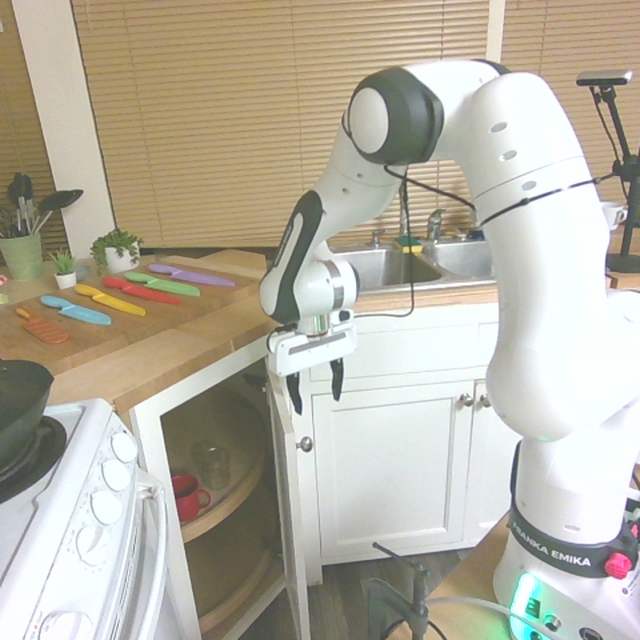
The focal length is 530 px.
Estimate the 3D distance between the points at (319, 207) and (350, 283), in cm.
19.2
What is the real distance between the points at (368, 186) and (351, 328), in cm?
40.8
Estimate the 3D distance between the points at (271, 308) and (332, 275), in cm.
12.2
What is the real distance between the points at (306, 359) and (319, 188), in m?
0.384
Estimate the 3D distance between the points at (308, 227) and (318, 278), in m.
0.139
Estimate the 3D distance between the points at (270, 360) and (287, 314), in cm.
17.5
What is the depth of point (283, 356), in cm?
101.9
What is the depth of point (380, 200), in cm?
74.9
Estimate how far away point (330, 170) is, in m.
0.760
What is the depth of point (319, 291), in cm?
89.6
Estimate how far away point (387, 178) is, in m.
0.720
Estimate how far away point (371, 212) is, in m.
0.766
